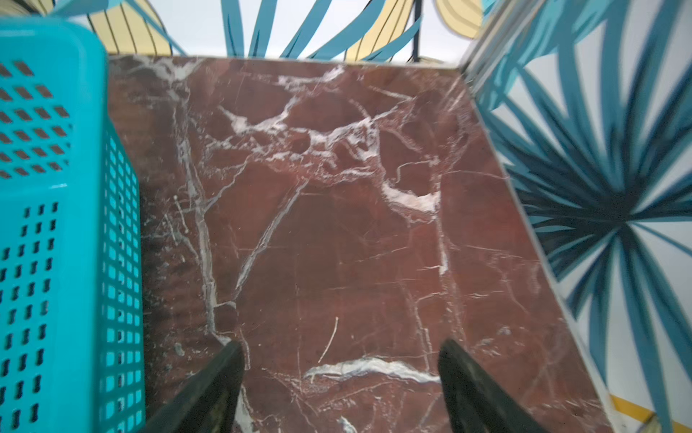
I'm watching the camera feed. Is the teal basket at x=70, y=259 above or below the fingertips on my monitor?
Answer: above
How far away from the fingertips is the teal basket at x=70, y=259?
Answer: approx. 4.5 in
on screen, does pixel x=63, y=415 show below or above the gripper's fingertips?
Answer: below
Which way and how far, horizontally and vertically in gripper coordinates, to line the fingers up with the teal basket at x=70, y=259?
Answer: 4.3 in left, then 1.1 in up
